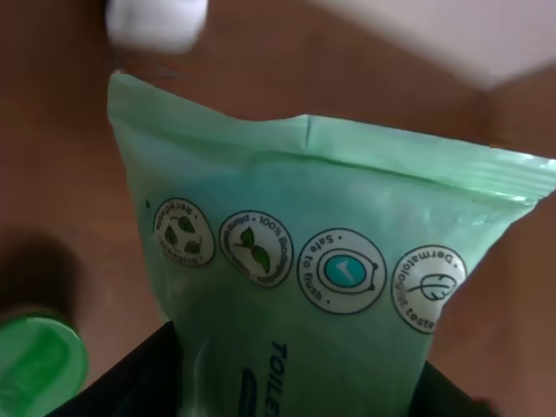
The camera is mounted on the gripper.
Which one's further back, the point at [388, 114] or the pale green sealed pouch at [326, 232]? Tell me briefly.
Probably the point at [388, 114].
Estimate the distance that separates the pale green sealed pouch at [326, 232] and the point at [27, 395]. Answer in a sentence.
The distance is about 25.3 cm.
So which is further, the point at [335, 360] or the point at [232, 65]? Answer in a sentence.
The more distant is the point at [232, 65].
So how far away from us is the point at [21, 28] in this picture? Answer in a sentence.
I'd say 31.8 cm.
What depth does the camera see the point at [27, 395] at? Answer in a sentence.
The point at [27, 395] sits about 22.7 cm away.
